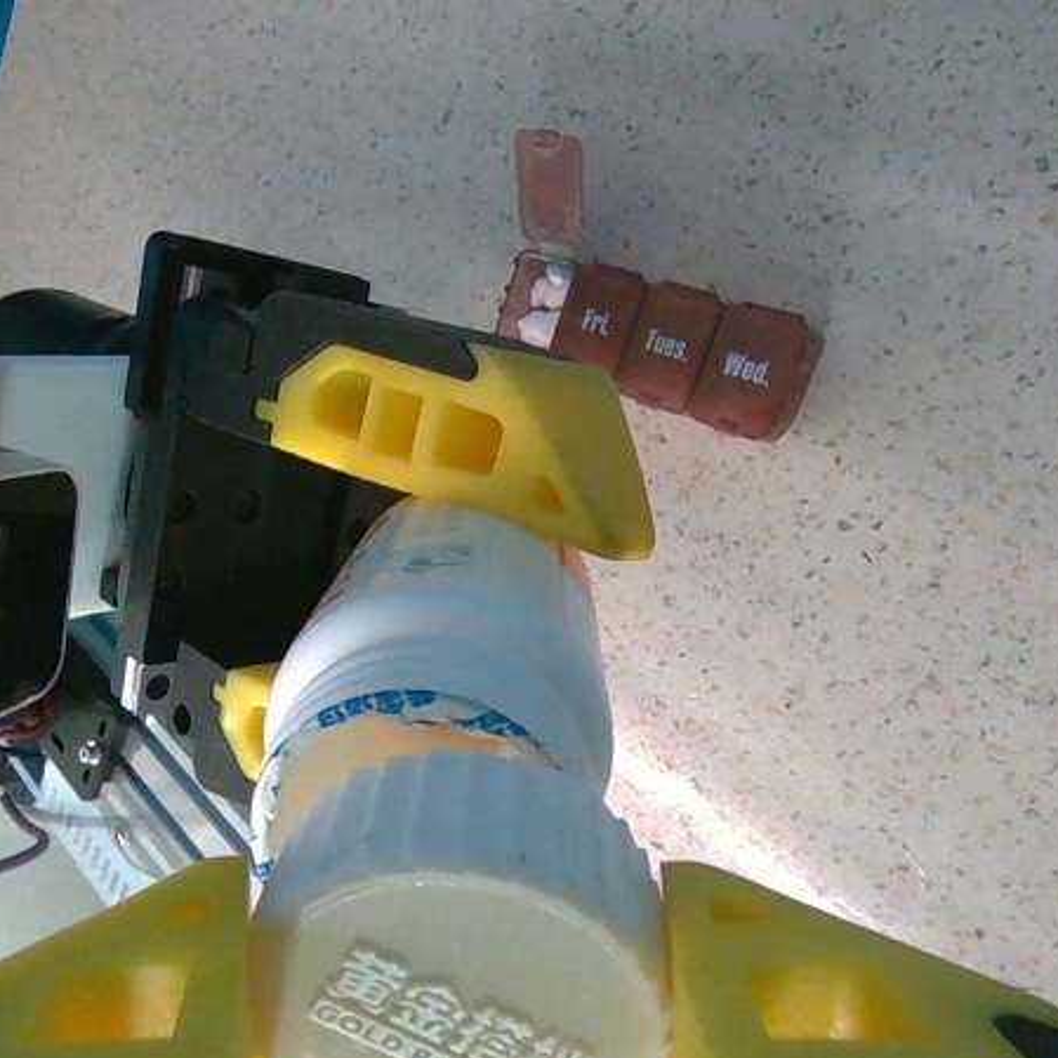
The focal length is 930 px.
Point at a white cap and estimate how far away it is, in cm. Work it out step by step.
Pixel: (458, 943)
Opposite edges: (253, 941), (660, 941)
Apparent size = 660 - 253 = 407 px
Physical size ~ 3.3 cm
Depth = focal length * physical size / apparent size = 930 * 3.3 / 407 = 7.5 cm
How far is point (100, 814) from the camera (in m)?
0.55
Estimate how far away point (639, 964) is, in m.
0.07
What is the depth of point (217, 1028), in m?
0.06
